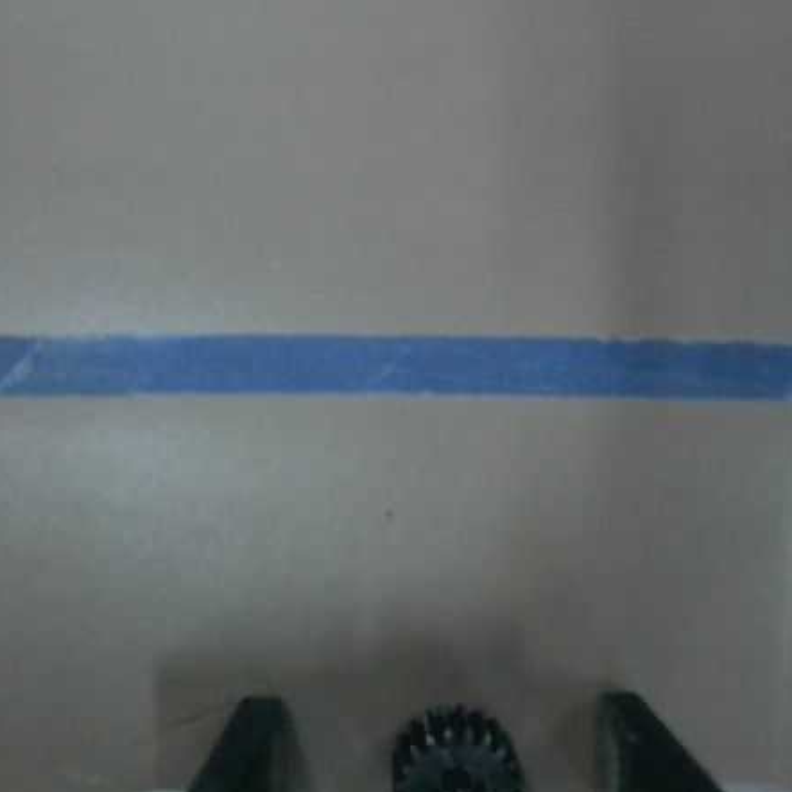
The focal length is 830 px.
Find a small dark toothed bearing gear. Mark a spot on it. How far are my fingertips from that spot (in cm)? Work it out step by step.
Where the fingertips would meet: pixel (436, 731), depth: about 16.0 cm
Small dark toothed bearing gear: pixel (457, 778), depth: about 14.4 cm
Forward = object depth - fingertip depth = 14.4 - 16.0 = -1.6 cm
Right of the fingertips: about 0.2 cm
Down from the fingertips: about 0.3 cm
Distance = sqrt(forward^2 + right^2 + down^2) = sqrt((-1.6)^2 + 0.2^2 + 0.3^2) = 1.6 cm
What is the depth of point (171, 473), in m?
0.14
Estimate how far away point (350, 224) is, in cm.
14.0
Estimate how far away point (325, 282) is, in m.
0.14
